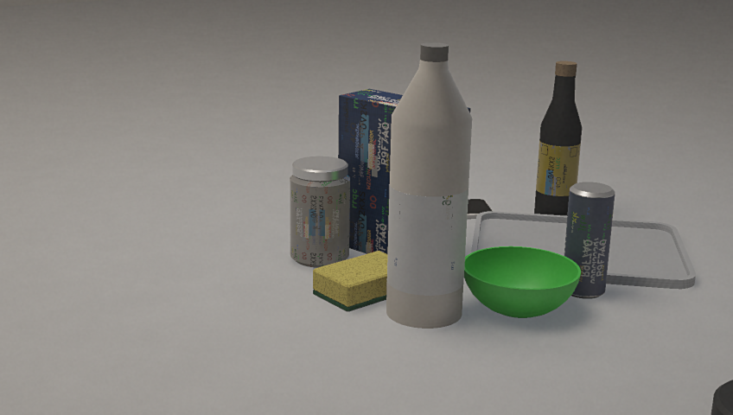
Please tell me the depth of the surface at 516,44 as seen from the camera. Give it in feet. 10.1 feet
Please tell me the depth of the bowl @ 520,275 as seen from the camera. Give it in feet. 4.1 feet
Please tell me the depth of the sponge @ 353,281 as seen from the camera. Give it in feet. 3.9 feet
